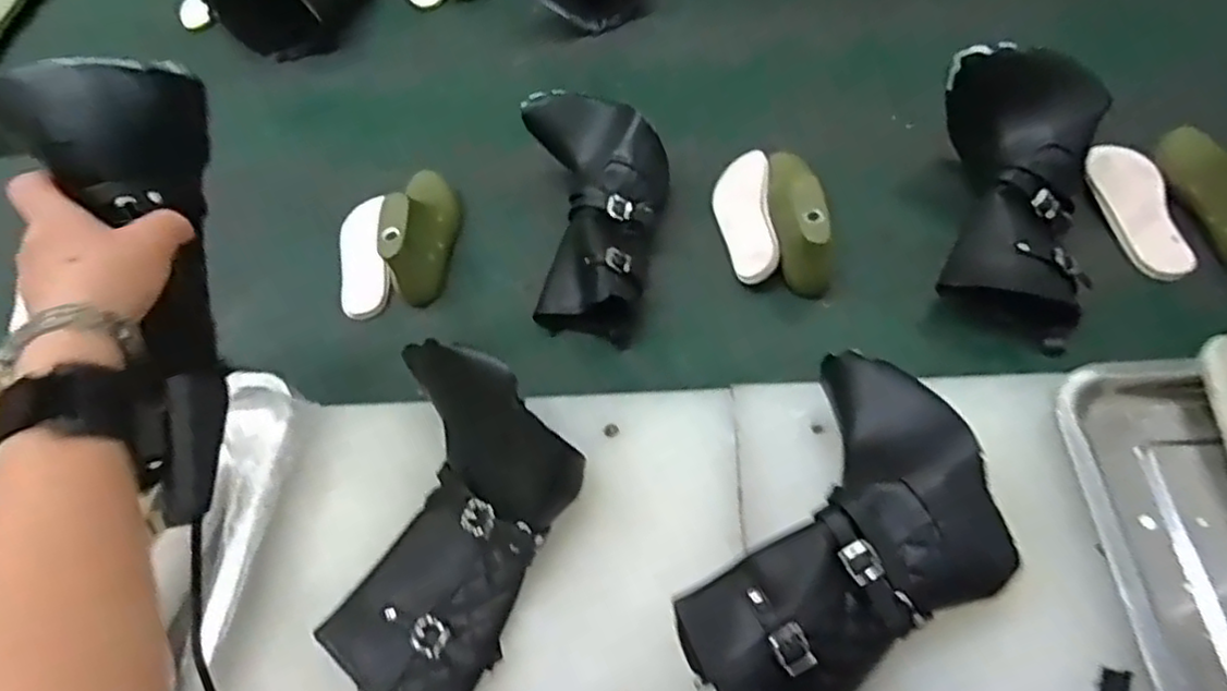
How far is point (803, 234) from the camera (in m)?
0.61
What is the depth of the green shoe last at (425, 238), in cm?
68.5
